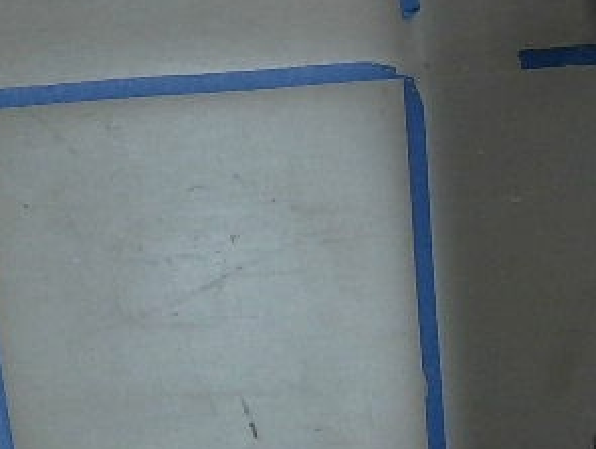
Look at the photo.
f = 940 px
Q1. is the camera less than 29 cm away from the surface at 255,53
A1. No

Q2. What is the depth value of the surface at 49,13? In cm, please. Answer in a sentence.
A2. Measured from the camera, the surface at 49,13 is 48.7 cm away.

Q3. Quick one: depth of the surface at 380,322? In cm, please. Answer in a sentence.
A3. The distance from the camera to the surface at 380,322 is 51.3 cm.

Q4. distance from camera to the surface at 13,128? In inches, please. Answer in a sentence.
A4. From where the picture was taken, the surface at 13,128 is about 19.8 in away.

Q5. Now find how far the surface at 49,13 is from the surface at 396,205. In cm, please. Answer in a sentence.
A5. A straight line from the surface at 396,205 to the surface at 49,13 would be 20.2 cm long.

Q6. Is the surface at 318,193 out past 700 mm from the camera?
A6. No

